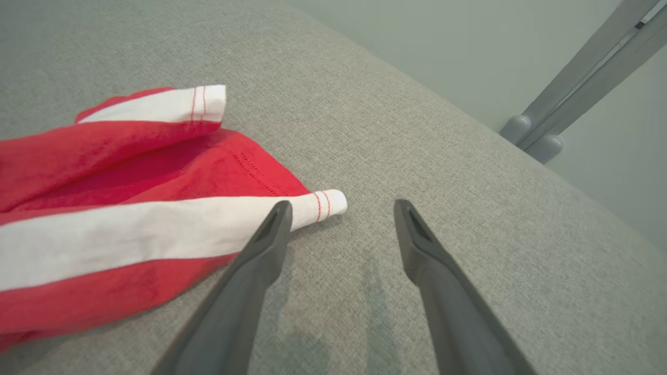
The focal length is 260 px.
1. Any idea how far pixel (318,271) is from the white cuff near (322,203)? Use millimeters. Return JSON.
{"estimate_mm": 36}
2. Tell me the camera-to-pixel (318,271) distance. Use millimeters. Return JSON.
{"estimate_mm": 135}
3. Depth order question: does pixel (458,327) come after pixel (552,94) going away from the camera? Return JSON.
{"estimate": false}
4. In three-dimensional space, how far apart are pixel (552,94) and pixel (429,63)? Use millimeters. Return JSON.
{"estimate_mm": 211}
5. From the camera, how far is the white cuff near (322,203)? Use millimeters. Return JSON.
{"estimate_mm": 134}
